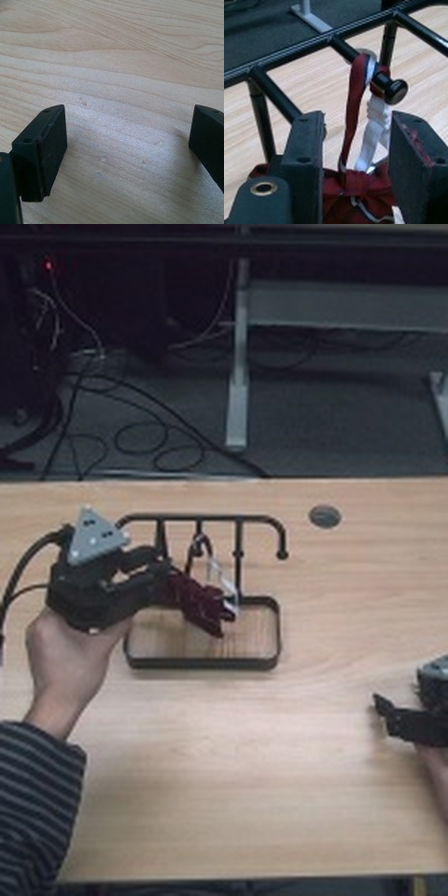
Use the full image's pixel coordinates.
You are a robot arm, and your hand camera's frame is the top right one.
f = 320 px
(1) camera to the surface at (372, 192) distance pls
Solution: Roughly 20.0 centimetres.
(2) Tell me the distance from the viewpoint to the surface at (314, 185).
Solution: Roughly 7.6 centimetres.
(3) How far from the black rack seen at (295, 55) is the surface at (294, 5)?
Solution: Roughly 191.3 centimetres.
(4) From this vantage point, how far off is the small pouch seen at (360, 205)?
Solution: Roughly 22.9 centimetres.
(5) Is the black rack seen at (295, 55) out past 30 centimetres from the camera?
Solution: No.
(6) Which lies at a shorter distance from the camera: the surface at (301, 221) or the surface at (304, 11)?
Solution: The surface at (301, 221).
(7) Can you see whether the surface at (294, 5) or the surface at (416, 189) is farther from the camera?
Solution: The surface at (294, 5).
